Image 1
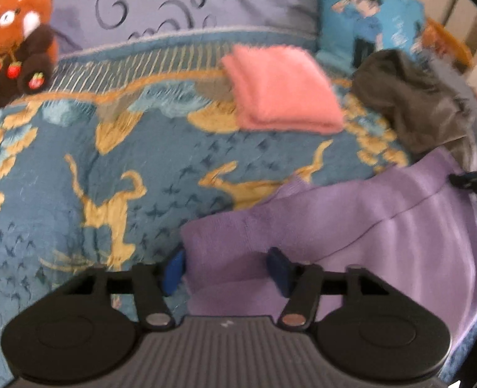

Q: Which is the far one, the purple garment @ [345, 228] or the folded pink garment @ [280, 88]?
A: From the camera's viewpoint, the farther of the purple garment @ [345, 228] and the folded pink garment @ [280, 88] is the folded pink garment.
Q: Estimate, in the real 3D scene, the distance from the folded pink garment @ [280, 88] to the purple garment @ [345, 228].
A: The distance of the folded pink garment @ [280, 88] from the purple garment @ [345, 228] is about 17.5 cm.
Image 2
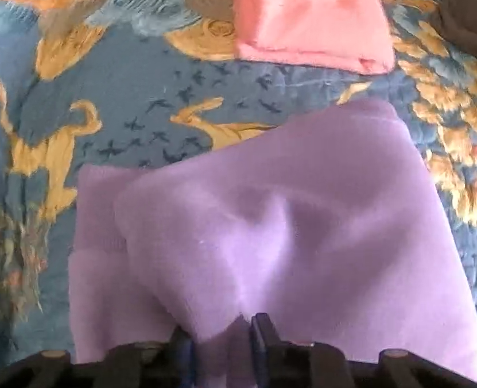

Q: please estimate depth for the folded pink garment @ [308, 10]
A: The camera sees the folded pink garment @ [308, 10] at a depth of 34.0 cm.
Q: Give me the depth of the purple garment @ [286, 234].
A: The range from the camera to the purple garment @ [286, 234] is 19.7 cm.
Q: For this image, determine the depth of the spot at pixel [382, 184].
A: From the viewpoint of this photo, the spot at pixel [382, 184] is 22.2 cm away.
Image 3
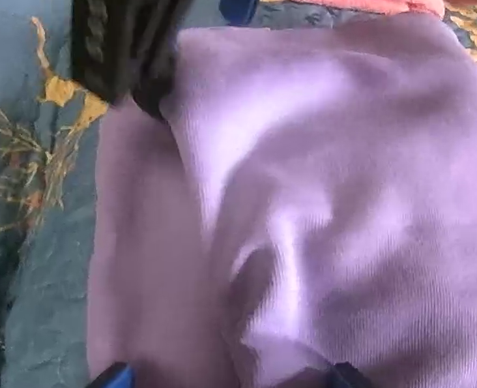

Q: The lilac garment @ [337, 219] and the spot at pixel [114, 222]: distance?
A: The vector from the lilac garment @ [337, 219] to the spot at pixel [114, 222] has a length of 8.9 cm.
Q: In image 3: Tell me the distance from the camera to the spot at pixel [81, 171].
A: The range from the camera to the spot at pixel [81, 171] is 28.7 cm.
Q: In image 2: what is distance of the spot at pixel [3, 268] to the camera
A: The distance from the camera to the spot at pixel [3, 268] comes out to 28.6 cm.
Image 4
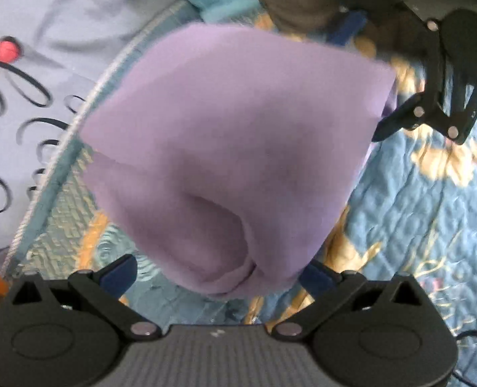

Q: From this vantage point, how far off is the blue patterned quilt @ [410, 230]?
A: The camera sees the blue patterned quilt @ [410, 230] at a depth of 15.4 cm.
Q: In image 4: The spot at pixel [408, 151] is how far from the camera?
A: The scene depth at the spot at pixel [408, 151] is 17.4 cm.
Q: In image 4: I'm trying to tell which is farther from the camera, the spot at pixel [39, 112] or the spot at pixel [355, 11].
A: Of the pair the spot at pixel [39, 112] and the spot at pixel [355, 11], the one farther out is the spot at pixel [39, 112].
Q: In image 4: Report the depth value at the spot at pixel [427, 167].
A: The picture puts the spot at pixel [427, 167] at a depth of 16.4 cm.
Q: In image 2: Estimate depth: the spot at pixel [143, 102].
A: The spot at pixel [143, 102] is at a depth of 32.3 cm.
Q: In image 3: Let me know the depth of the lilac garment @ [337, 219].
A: Along the camera's viewing axis, the lilac garment @ [337, 219] is 17.3 cm out.
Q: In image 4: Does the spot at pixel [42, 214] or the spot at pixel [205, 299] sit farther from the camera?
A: Of the spot at pixel [42, 214] and the spot at pixel [205, 299], the one farther from the camera is the spot at pixel [42, 214].
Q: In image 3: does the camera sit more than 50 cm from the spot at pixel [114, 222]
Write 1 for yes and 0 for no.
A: 0
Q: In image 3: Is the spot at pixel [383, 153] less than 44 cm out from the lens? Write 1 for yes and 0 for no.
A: 1
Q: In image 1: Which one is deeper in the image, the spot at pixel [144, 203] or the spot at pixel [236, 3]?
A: Ranking the spot at pixel [236, 3] and the spot at pixel [144, 203] by depth, the farther comes out as the spot at pixel [236, 3].
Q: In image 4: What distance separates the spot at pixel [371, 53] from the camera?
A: The spot at pixel [371, 53] is at a depth of 21.7 cm.
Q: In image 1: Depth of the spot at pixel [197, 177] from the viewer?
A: The distance from the camera to the spot at pixel [197, 177] is 22.4 cm.
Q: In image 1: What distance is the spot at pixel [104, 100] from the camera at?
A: The z-distance from the camera to the spot at pixel [104, 100] is 30.4 cm.
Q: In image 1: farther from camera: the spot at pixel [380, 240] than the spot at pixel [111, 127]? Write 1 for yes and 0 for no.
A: 0
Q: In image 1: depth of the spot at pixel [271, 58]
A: From the lens, the spot at pixel [271, 58] is about 28.3 cm away.
